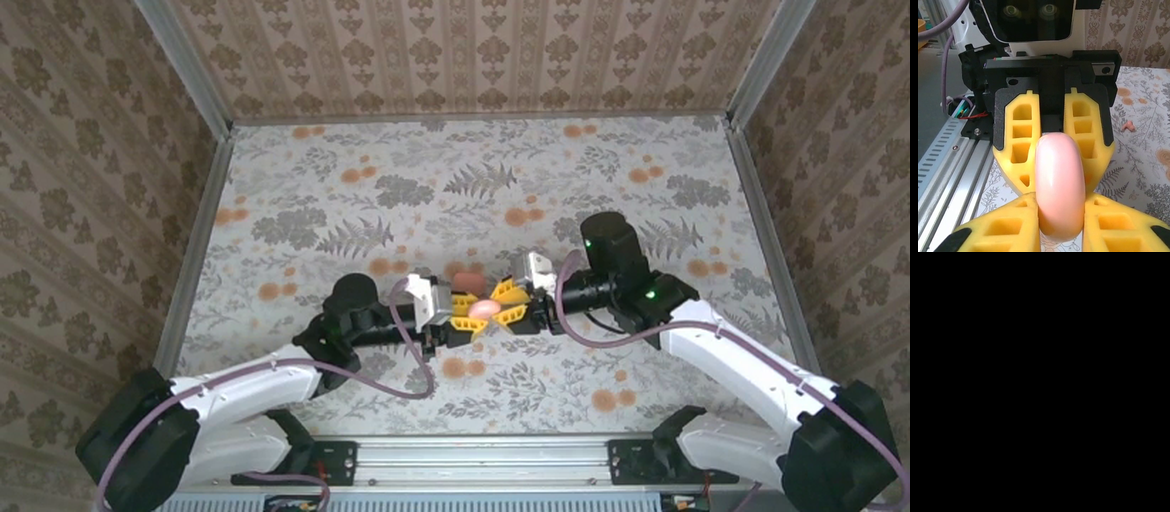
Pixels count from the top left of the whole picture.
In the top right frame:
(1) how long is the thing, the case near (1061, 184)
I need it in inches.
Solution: 1.7 inches
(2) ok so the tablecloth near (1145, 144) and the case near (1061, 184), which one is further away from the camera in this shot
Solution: the tablecloth
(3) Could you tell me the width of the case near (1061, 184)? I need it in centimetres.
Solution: 1.9 centimetres
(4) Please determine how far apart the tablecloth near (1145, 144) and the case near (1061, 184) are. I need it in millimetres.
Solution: 374 millimetres
